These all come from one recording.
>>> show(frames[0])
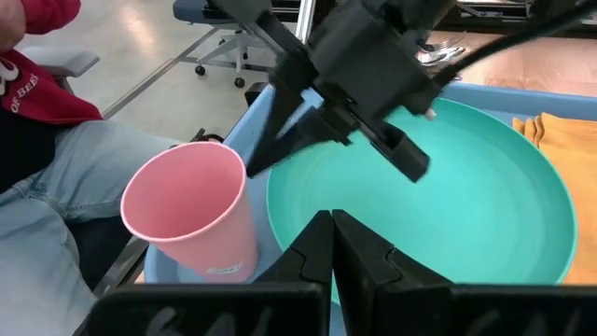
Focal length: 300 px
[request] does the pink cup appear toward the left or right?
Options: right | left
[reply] left
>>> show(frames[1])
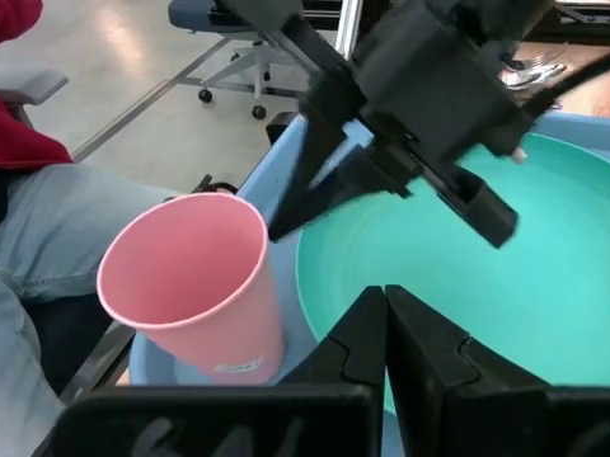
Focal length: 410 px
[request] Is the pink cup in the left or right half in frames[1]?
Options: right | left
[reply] left
